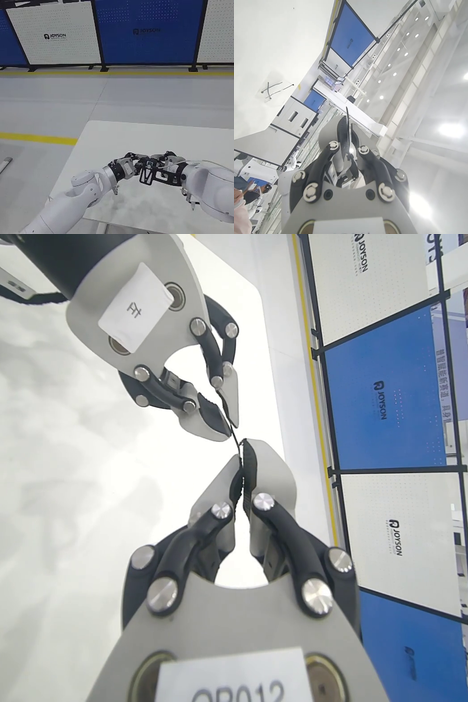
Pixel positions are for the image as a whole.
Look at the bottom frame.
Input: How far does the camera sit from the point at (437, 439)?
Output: 1.62 metres
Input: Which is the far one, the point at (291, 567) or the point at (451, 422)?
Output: the point at (451, 422)
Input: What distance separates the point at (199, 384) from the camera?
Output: 0.39 metres
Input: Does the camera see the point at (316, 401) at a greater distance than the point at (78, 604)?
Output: yes
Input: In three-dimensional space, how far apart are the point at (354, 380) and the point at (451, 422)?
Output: 0.90 metres
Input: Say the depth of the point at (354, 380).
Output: 2.02 metres
